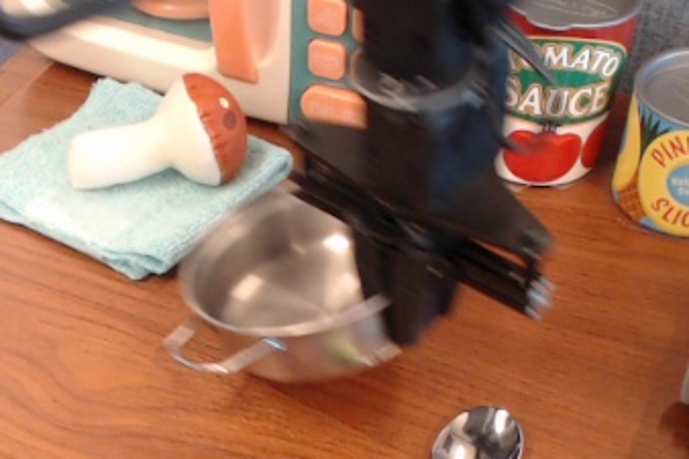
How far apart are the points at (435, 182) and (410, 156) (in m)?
0.014
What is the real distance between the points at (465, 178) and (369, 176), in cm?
3.2
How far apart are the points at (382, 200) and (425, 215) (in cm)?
1.5
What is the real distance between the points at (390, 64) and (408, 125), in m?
0.020
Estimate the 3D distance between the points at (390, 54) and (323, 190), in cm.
8.1
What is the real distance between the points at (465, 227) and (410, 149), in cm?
3.0
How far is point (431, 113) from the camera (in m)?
0.361
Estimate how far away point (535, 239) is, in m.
0.383
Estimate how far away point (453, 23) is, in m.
0.349
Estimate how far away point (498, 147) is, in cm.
41.2
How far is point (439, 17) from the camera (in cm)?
34.1
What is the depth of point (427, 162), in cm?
37.9
